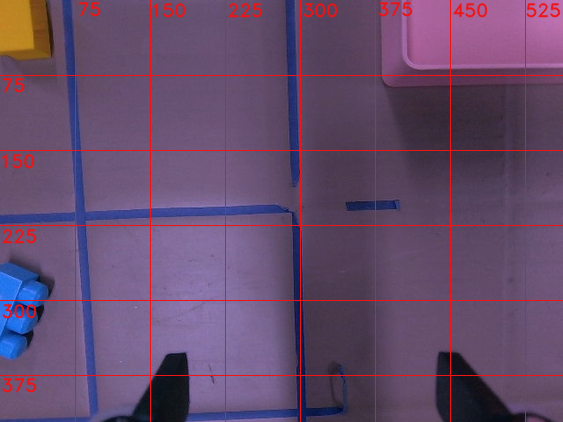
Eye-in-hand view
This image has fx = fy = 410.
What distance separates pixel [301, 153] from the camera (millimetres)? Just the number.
452
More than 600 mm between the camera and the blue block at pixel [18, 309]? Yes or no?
No.
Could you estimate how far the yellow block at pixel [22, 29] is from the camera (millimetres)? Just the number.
407
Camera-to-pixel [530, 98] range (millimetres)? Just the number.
452
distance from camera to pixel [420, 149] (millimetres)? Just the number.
454
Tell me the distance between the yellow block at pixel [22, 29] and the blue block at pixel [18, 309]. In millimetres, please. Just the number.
291
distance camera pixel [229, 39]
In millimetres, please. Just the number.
442
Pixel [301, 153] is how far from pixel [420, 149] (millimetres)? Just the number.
133
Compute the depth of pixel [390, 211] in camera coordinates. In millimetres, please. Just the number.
458
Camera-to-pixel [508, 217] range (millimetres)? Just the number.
462
